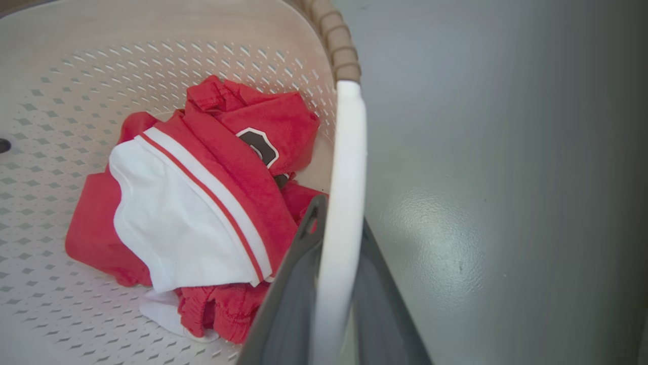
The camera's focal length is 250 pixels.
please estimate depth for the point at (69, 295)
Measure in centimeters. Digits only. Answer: 18.9
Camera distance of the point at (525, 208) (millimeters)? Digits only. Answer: 195
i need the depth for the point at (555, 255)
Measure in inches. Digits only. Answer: 7.3
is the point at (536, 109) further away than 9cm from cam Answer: yes
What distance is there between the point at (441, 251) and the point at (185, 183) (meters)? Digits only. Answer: 0.208
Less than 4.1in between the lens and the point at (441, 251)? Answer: no
